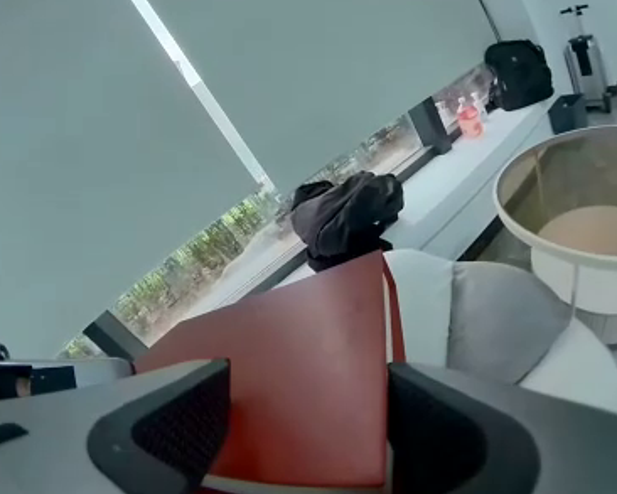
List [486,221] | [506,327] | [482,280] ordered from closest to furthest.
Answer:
1. [506,327]
2. [482,280]
3. [486,221]

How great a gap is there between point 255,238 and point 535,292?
38.04 inches

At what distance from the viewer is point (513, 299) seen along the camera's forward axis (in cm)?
42.9

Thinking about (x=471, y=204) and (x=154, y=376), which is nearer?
(x=154, y=376)

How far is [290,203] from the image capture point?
1.04 m

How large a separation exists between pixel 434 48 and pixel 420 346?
124.8 centimetres

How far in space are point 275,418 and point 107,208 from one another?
852 mm

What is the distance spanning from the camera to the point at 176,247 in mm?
763

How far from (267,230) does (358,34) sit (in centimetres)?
87.3

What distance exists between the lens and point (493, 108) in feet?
3.86

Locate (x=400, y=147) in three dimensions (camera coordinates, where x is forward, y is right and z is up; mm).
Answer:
(1200, 467, 503)

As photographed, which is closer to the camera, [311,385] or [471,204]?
[311,385]

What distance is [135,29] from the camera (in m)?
0.54

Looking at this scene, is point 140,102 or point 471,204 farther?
point 471,204

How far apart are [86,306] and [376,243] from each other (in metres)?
1.00

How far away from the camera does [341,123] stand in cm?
85.5

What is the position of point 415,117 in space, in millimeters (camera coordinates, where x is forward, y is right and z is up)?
(1073, 507, 612)

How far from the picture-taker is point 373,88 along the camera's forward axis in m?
0.86

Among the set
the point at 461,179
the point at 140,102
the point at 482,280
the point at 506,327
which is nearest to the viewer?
the point at 506,327

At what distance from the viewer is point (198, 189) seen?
74.6cm

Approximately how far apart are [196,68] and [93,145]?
0.39m

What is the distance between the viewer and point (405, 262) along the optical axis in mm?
593

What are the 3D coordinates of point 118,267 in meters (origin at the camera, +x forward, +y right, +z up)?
(0.709, -0.611, -0.068)
